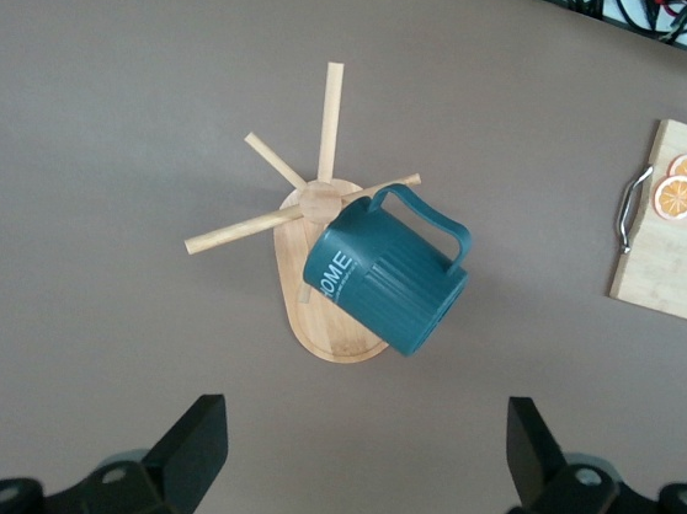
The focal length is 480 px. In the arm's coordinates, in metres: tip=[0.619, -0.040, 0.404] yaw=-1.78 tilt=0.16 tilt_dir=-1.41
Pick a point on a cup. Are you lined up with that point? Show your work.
Cup: at (369, 263)
Where the gripper would land: (337, 288)
Error right in the image ≈ 0.016 m
Error up in the image ≈ 0.046 m
Image right, in the arm's axes = (cos(yaw), sin(yaw)) = (cos(-1.78), sin(-1.78)) = (-0.208, -0.978)
Image up, in the arm's axes = (-sin(yaw), cos(yaw)) = (0.978, -0.208)
Move = error right × image right + error up × image up = 0.016 × (-0.208, -0.978) + 0.046 × (0.978, -0.208) = (0.042, -0.025) m
Target = tip + move = (0.619, -0.040) + (0.042, -0.025) = (0.661, -0.065) m
Distance to move = √(0.042² + (-0.025)²) = 0.049 m
Lined up (within 0.02 m)? 0.049 ≥ 0.02, so no
